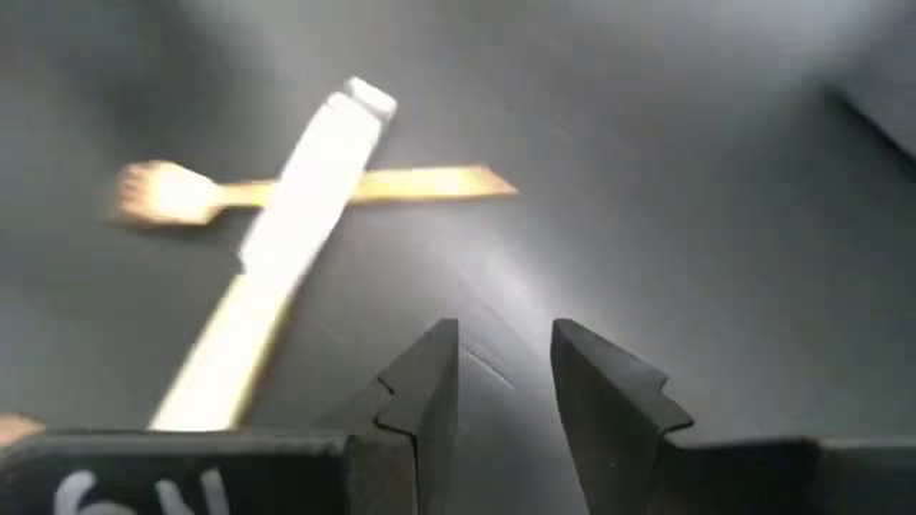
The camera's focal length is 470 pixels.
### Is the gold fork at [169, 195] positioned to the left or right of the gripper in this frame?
left

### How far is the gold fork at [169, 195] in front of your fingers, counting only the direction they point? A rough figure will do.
11 centimeters

